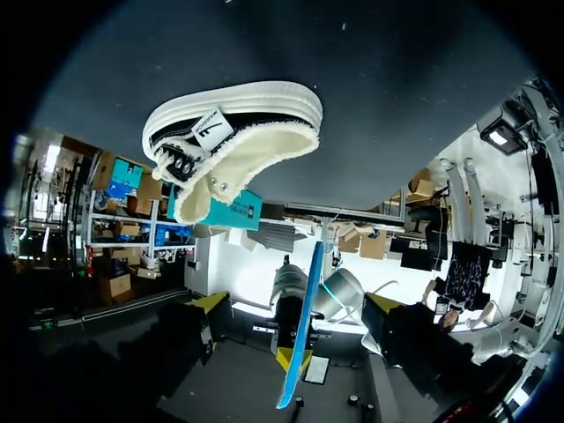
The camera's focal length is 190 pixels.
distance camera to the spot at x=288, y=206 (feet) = 5.0
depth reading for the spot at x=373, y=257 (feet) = 5.6
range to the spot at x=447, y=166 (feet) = 4.5
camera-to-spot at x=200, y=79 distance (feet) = 0.4
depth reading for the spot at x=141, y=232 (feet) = 7.6
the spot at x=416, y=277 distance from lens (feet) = 9.0
